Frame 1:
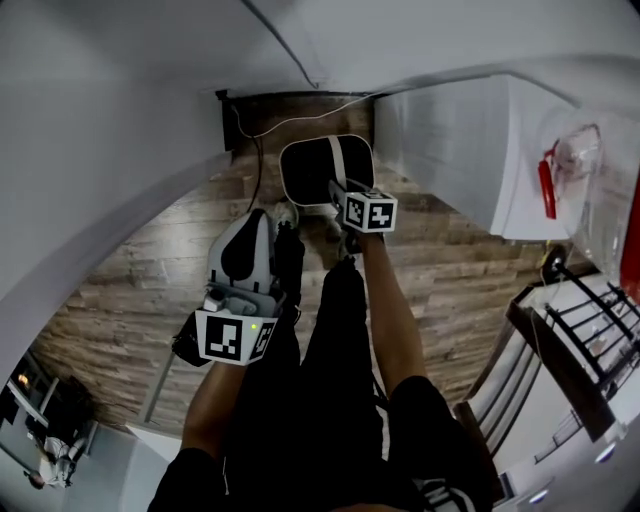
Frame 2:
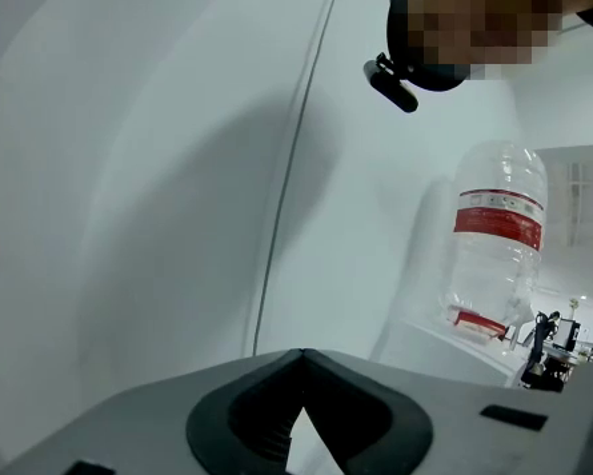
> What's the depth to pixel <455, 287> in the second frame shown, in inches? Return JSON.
{"answer_in": 15.9}
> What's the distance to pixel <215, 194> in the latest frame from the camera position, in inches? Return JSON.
{"answer_in": 10.7}
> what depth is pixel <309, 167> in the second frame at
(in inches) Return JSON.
{"answer_in": 12.7}
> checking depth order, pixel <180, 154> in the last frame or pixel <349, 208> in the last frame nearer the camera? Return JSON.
{"answer": "pixel <180, 154> in the last frame"}
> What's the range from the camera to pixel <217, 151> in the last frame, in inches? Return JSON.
{"answer_in": 10.6}
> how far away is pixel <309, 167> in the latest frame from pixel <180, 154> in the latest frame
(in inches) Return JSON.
{"answer_in": 7.7}
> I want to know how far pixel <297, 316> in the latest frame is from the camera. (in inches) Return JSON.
{"answer_in": 13.2}
